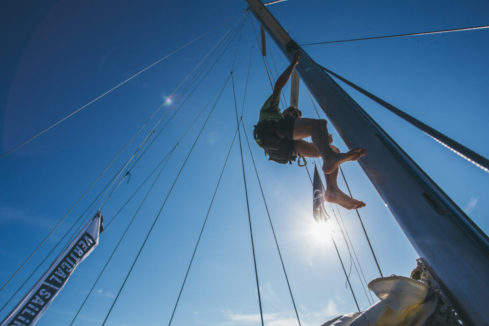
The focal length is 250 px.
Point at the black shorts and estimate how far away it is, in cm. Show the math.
Position in the image: (278, 143)
Endpoints: (278, 162), (283, 119)
Size in pixels = √((283 - 278)² + (162 - 119)²) = 43 px
Actual size ≈ 27.3 cm
Distance = focal length · actual size / size in pixels = 250 · 27.3 / 43 = 158.7 cm
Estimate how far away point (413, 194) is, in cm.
78.9
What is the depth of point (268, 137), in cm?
154.6
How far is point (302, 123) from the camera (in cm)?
137.5
